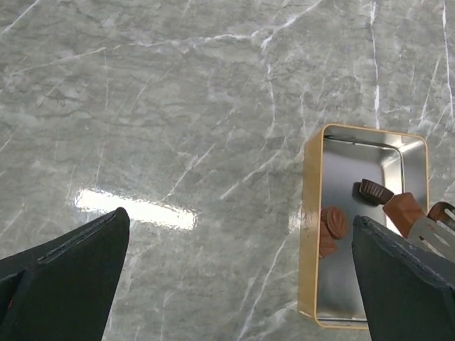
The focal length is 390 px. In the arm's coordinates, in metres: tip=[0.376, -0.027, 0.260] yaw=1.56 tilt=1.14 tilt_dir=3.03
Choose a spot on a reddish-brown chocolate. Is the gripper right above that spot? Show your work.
Reddish-brown chocolate: pixel (332, 215)
Where the gripper would land: (195, 252)
Offset right in the image ~ 0.136 m
Offset up in the image ~ 0.039 m
Image right, in the arm's axes = (cos(yaw), sin(yaw)) = (cos(1.56), sin(1.56)) = (0.011, 1.000)
Image up, in the arm's axes = (-sin(yaw), cos(yaw)) = (-1.000, 0.011)
Move = offset right * image right + offset up * image up = 0.136 * (0.011, 1.000) + 0.039 * (-1.000, 0.011) = (-0.038, 0.136) m
New position = tip + move = (0.376, -0.027) + (-0.038, 0.136) = (0.338, 0.109) m
Distance to move = sqrt((-0.038)**2 + 0.136**2) = 0.141 m
Lined up (within 0.02 m)? 0.141 >= 0.02, so no
